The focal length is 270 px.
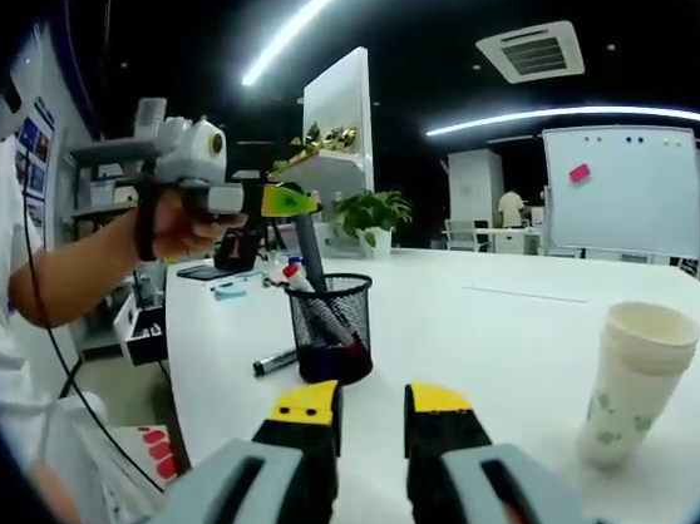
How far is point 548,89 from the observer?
215.5 cm

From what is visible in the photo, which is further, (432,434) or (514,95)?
(514,95)

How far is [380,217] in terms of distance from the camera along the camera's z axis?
3.581ft

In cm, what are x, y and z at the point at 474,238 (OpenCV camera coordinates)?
(164.3, -30.5, 321.3)

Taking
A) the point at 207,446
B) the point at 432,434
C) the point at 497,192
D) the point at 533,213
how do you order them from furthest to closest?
the point at 497,192, the point at 533,213, the point at 207,446, the point at 432,434

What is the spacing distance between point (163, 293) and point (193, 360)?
946mm

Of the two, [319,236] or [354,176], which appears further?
[354,176]

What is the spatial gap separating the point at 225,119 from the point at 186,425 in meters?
4.541

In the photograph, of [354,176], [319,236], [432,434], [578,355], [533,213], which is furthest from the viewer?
[533,213]

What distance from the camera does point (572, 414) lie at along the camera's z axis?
128mm

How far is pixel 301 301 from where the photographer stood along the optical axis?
0.232 m

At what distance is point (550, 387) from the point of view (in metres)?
0.173

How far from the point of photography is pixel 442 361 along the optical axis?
268 mm

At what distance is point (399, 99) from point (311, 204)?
3.898m

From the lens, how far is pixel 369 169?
1.450 meters

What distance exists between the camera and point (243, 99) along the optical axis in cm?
303.4

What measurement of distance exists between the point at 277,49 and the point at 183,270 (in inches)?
81.98

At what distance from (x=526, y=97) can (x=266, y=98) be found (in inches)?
144.67

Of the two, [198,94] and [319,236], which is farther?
[198,94]

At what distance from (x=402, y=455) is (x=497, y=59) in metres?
2.907

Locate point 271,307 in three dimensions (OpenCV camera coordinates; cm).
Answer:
(-15.9, 9.2, 51.4)

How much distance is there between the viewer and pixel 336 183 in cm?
160.8

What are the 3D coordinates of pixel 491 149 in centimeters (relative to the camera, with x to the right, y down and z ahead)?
(325.0, -263.7, 513.6)
